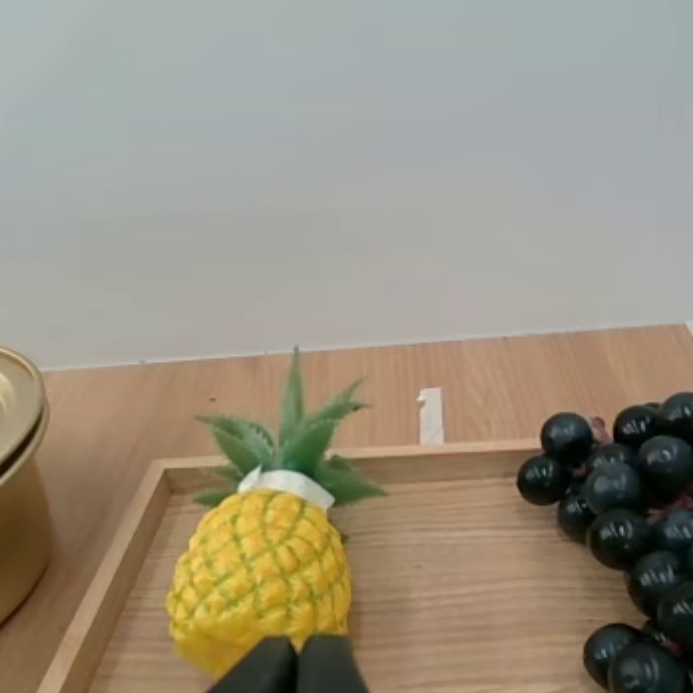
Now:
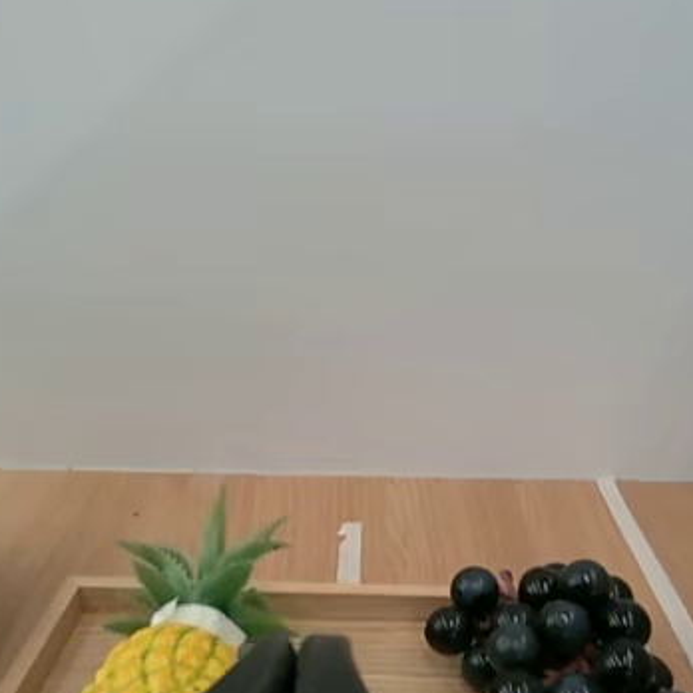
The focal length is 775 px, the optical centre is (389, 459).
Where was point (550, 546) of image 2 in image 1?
[641, 391]
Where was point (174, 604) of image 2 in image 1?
[258, 471]
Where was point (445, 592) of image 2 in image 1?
[534, 443]
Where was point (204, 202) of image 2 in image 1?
[242, 57]
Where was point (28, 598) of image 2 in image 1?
[119, 486]
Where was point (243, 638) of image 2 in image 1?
[332, 500]
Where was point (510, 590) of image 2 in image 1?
[604, 435]
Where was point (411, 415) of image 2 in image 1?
[482, 270]
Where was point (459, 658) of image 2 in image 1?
[554, 507]
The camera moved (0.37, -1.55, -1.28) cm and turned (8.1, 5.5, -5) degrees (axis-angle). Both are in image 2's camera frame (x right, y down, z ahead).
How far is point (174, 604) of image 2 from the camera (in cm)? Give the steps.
In image 1: (258, 471)
Lens distortion: small
Without the rotation = (258, 471) rotated by (-8.1, -5.5, 5) degrees = (173, 568)
Shift in y = 568 - 604 = -36 px
Pixels from centre = 568 - 459 = 109 px
Depth = (focal length * move down - pixels from centre * move ahead) / shift = (775 * (-1.55) - 109 * (-1.28)) / (-36) = (-1201.25 - (-139.52)) / (-36) = -1061.73 / (-36) = 29.5 cm
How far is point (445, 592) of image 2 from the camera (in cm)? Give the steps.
In image 1: (534, 443)
Lens distortion: small
Without the rotation = (534, 443) rotated by (-8.1, -5.5, 5) degrees = (455, 562)
Shift in y = 562 - 592 = -30 px
Pixels from centre = 562 - 459 = 103 px
Depth = (focal length * move down - pixels from centre * move ahead) / shift = (775 * (-1.55) - 103 * (-1.28)) / (-30) = (-1201.25 - (-131.84)) / (-30) = -1069.41 / (-30) = 35.6 cm
